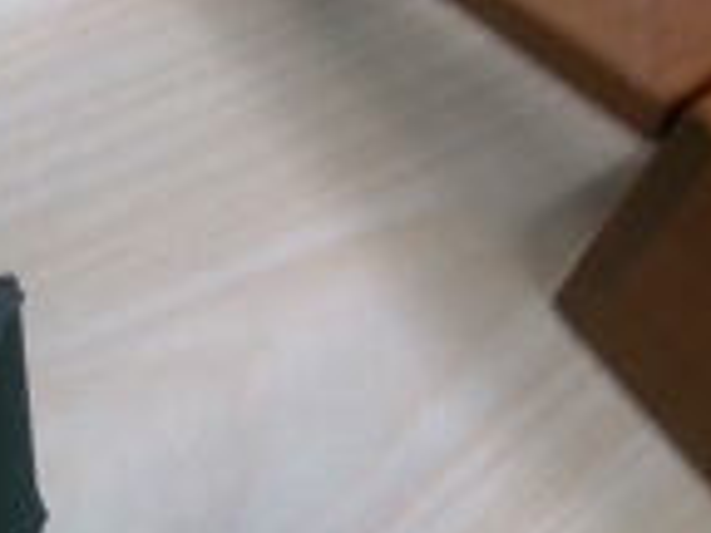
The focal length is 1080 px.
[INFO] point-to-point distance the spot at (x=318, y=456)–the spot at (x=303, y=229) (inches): 1.6
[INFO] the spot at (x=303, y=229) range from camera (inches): 7.1
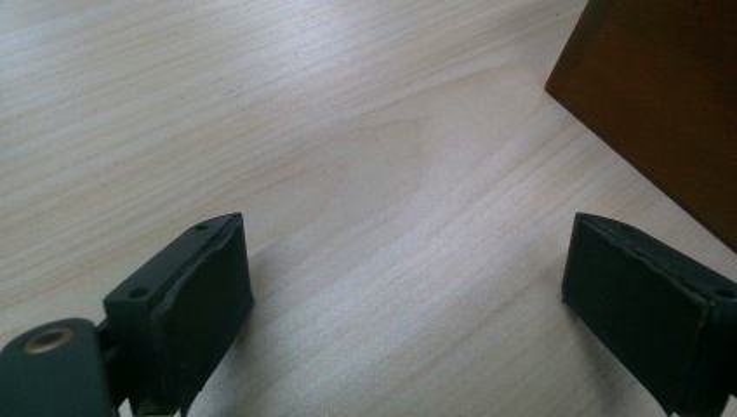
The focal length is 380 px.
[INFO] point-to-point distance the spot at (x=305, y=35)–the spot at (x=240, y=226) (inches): 4.0
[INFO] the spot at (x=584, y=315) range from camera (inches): 3.3
